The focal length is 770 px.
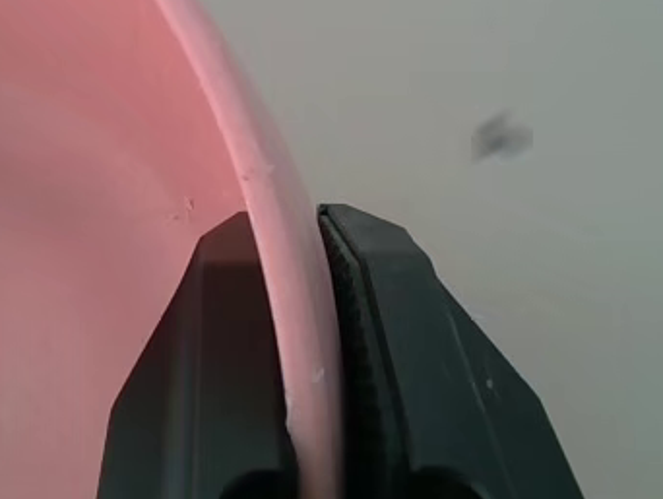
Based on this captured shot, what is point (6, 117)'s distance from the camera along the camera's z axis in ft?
0.39

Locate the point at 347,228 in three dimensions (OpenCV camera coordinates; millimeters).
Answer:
(2, -2, 79)

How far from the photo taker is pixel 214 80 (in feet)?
0.22

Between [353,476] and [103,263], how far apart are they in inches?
2.65

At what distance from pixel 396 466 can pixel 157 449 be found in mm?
18

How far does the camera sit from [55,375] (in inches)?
4.93

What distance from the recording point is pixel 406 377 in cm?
6.3

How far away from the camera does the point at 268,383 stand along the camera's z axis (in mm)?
62

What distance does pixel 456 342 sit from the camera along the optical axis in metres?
0.07

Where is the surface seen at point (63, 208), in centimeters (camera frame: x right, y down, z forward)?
(-4.3, -0.6, 12.0)

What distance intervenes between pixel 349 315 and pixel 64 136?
67mm

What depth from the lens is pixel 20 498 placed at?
0.13 m

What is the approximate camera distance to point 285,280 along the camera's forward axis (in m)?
0.07

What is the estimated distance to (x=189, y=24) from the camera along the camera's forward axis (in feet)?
0.21

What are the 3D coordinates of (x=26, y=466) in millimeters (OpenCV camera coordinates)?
(-51, 37, 127)

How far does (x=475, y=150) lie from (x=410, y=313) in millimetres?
83

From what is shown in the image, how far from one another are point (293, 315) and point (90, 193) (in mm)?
65
